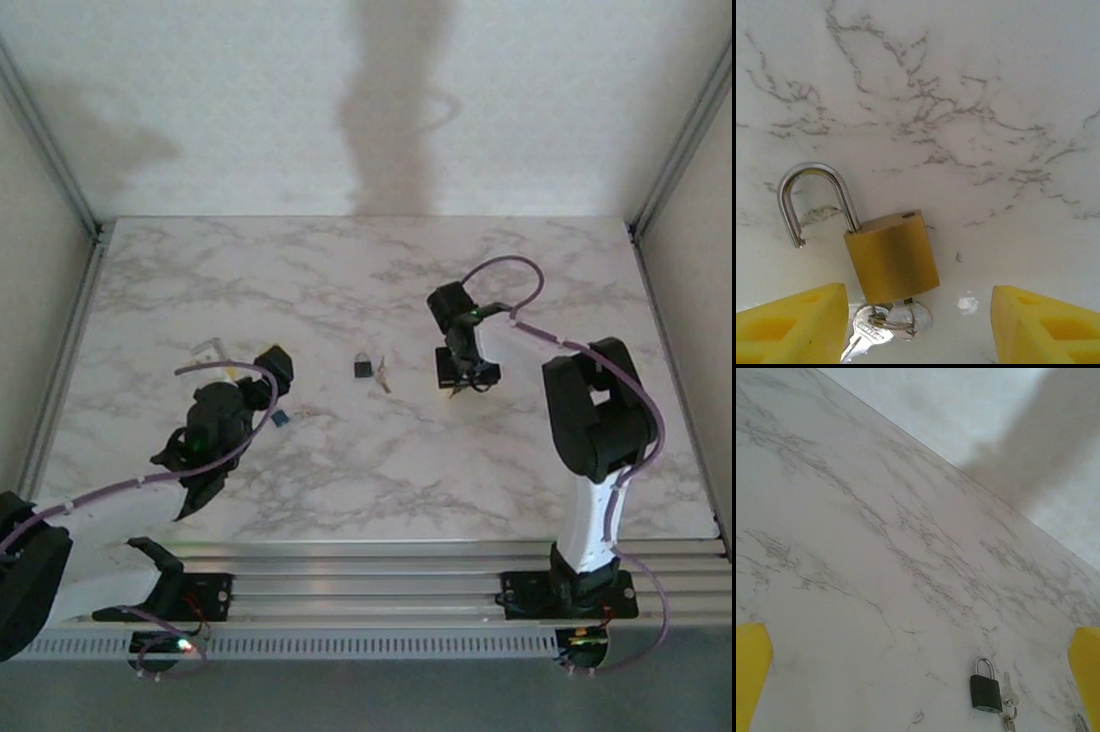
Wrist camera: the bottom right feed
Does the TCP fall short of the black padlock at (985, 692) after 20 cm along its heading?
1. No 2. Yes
1.
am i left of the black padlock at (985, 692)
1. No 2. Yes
2.
